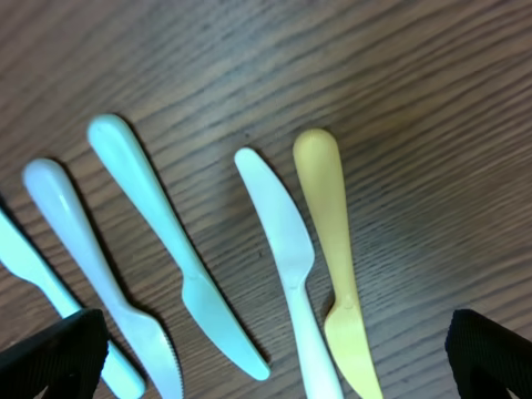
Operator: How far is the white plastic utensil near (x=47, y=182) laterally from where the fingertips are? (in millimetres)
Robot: left by 118
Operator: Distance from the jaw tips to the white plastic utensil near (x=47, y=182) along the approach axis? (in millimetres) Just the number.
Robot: 101
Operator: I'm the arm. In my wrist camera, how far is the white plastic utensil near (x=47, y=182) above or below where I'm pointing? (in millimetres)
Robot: up by 1
